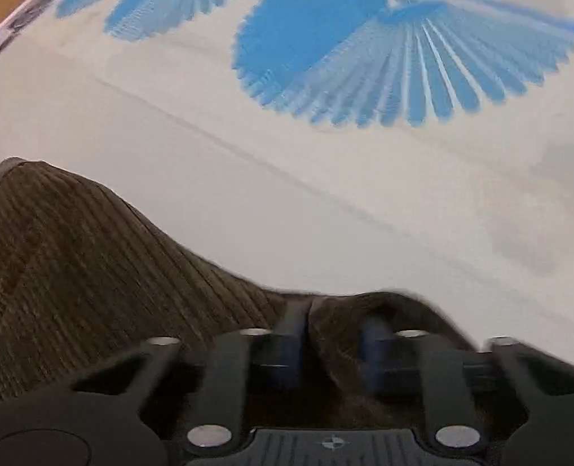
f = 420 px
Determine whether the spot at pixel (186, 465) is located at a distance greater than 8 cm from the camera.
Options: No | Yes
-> No
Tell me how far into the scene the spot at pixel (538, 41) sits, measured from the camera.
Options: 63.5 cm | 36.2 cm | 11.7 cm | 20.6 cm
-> 20.6 cm
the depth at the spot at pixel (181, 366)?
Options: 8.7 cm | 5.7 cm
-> 8.7 cm
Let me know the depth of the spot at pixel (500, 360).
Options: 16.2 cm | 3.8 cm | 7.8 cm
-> 7.8 cm
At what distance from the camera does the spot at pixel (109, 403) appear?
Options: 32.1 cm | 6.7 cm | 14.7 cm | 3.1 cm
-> 6.7 cm
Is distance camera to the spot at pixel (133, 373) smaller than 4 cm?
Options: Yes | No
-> No
